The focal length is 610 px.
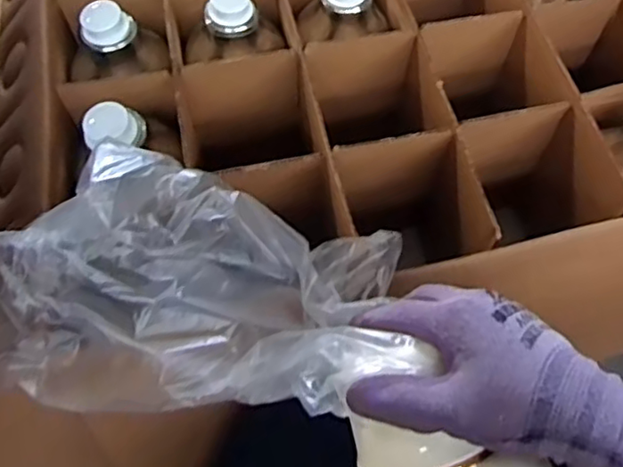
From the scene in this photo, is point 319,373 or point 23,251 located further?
point 23,251

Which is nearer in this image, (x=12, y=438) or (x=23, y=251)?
(x=23, y=251)

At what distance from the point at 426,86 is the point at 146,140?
263 millimetres

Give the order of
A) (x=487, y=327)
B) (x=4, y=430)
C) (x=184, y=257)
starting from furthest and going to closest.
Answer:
(x=4, y=430), (x=184, y=257), (x=487, y=327)

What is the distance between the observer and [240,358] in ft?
1.32

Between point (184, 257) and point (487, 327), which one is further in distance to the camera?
point (184, 257)

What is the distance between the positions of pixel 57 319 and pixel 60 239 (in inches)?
1.99

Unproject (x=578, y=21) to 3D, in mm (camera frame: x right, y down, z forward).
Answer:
(284, -223, 611)

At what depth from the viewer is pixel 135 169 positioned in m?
0.41

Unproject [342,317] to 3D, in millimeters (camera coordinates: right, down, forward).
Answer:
(21, 50, 405)

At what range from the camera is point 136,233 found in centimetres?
41.5

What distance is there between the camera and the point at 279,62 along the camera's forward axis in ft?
2.20

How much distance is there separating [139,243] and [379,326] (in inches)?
6.52

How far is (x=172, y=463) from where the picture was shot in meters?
0.63

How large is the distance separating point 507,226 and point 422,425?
0.43 meters

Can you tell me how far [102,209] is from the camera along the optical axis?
0.39 m

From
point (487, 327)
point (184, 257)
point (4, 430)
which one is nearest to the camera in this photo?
point (487, 327)

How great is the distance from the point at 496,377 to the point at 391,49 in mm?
370

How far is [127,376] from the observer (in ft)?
1.33

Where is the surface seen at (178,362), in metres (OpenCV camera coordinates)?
(-0.079, 0.074, 0.396)

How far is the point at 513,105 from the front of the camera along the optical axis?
2.331 feet

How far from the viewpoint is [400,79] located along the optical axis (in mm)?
628

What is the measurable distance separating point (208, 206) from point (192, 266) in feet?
0.14
